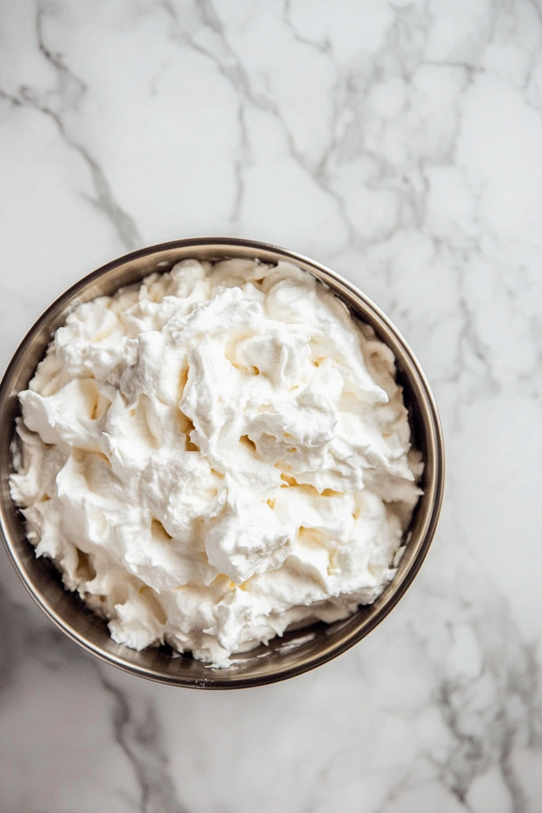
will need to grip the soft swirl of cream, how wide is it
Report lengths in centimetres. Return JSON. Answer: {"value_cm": 17.5}
